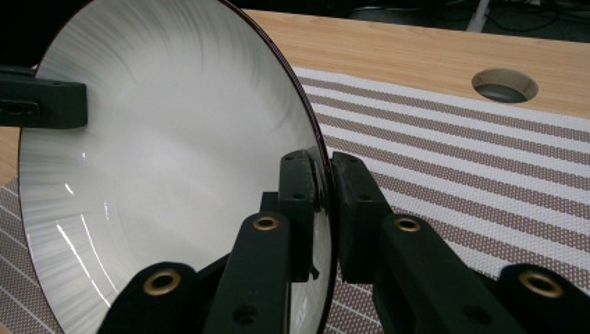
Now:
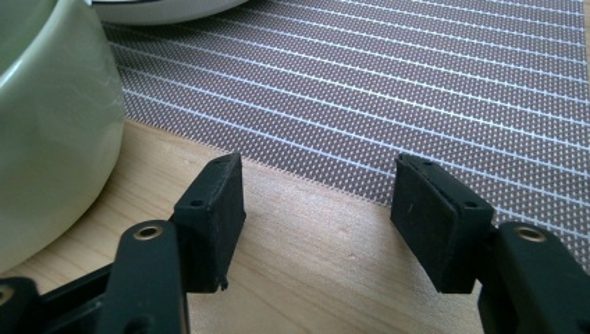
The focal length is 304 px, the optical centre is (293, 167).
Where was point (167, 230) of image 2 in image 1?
on the gripper
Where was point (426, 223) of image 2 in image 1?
on the gripper
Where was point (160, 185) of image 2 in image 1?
out of view
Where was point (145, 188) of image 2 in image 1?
out of view
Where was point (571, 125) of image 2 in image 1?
out of view
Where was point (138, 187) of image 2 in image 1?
out of view
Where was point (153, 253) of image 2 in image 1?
on the gripper
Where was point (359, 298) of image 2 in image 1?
out of view
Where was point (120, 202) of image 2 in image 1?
out of view
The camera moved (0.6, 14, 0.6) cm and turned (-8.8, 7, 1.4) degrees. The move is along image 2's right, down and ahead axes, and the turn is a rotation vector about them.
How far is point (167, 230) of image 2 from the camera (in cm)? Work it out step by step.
Match in image 1: it moves with the camera, so can't triangulate
Estimated depth ≈ 6.4 cm
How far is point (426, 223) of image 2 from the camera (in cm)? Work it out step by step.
Match in image 1: it moves with the camera, so can't triangulate
Estimated depth ≈ 7.5 cm
